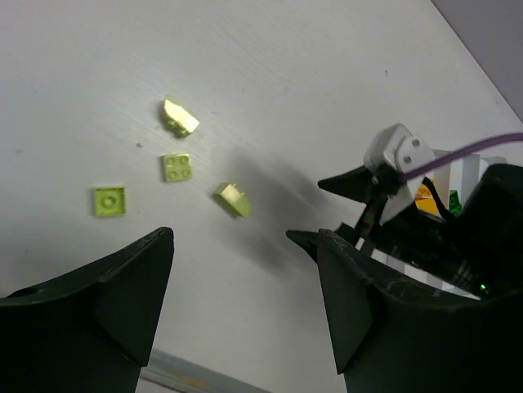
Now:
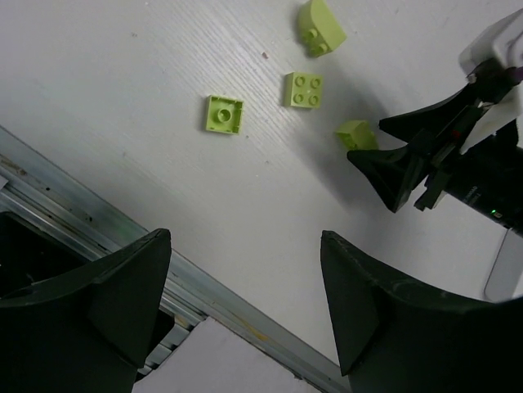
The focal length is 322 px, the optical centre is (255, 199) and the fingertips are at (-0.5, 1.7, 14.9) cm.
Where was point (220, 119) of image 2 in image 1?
[107, 204]
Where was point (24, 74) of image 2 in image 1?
out of view
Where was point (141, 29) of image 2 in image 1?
[26, 145]
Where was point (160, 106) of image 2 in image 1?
[51, 205]
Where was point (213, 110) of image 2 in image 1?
[100, 198]
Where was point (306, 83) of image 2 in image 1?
[175, 161]
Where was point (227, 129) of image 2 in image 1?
[116, 211]
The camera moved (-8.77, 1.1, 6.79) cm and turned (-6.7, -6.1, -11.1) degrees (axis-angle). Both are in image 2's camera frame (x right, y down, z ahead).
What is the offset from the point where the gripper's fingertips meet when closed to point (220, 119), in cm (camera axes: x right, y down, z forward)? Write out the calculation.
In image 1: (107, 204)
Lens distortion: small
With the camera's turn undone = (107, 204) rotated by (6.7, 6.1, 11.1) degrees = (151, 142)
Disparity in x = 151 − 220 = -69 px
Pixels from centre = 151 − 255 = -104 px
Depth = (focal length × move right − pixels from centre × move ahead) ÷ disparity = (322 × (-8.77) − (-104) × 6.79) ÷ (-69) = (-2823.94 − (-706.16)) ÷ (-69) = -2117.78 ÷ (-69) = 30.7 cm
Right of the camera = (x − centre x) × depth ÷ focal length = (220 − 255) × 30.7 ÷ 322 = -3.3 cm
Down from the camera = (y − centre y) × depth ÷ focal length = (119 − 199) × 30.7 ÷ 322 = -7.6 cm
Offset = (right, down, depth) − fingertips = (-3.3, -7.6, 30.7) − (-0.5, 1.7, 14.9) = (-2.8, -9.3, 15.8) cm
Would closing now pinch that exact spot? no
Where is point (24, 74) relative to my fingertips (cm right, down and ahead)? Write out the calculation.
In image 1: out of view, so can't triangulate
Estimated depth ≈ 26.4 cm
Right of the camera ≈ -19.3 cm
Down from the camera ≈ -10.4 cm
Offset = (right, down, depth) − fingertips = (-19.3, -10.4, 26.4) − (-0.5, 1.7, 14.9) = (-18.8, -12.1, 11.5) cm
Would closing now pinch that exact spot? no
